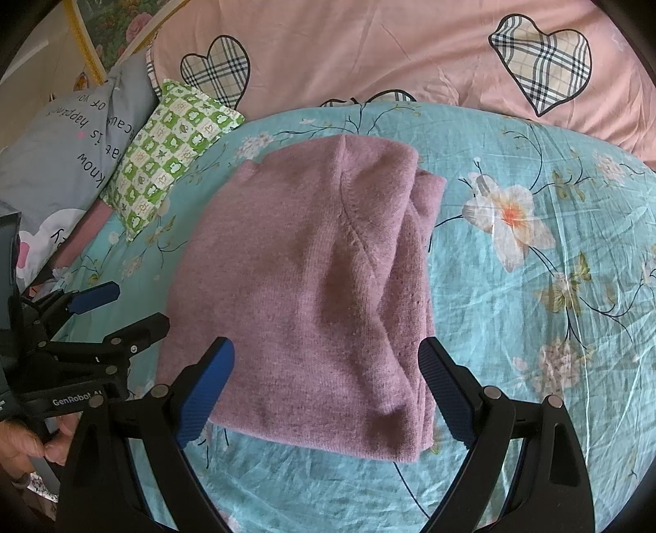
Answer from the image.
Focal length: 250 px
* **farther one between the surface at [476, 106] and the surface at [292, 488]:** the surface at [476, 106]
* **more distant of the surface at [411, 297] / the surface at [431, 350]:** the surface at [411, 297]
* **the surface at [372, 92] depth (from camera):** 33 cm
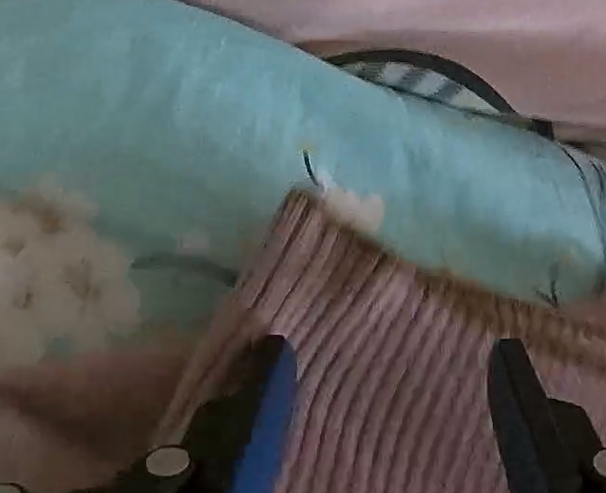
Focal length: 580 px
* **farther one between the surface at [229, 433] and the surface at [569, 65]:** the surface at [569, 65]
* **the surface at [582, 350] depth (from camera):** 15 cm
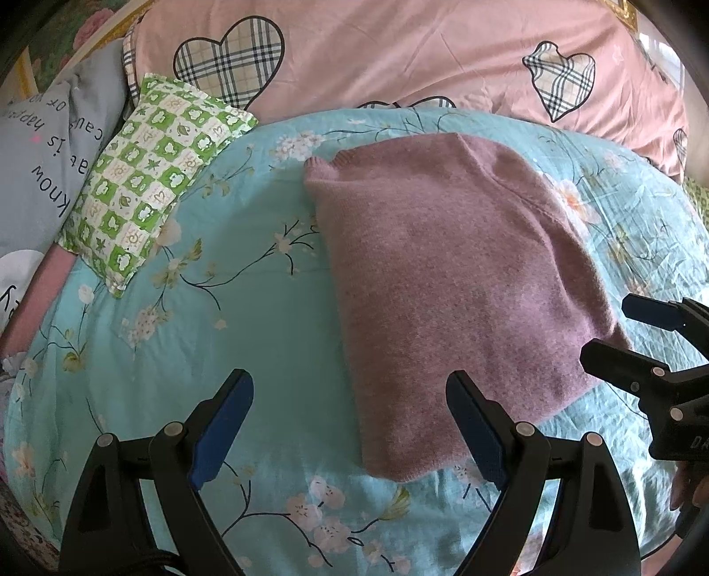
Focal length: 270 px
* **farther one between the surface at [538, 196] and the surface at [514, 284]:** the surface at [538, 196]
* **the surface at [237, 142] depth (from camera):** 37 cm
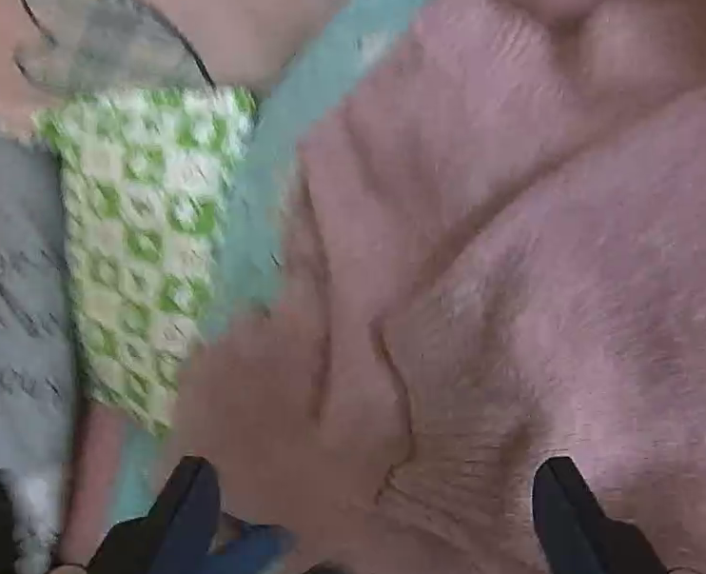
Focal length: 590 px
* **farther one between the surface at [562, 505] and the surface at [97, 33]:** the surface at [97, 33]
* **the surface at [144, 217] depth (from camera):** 47 cm
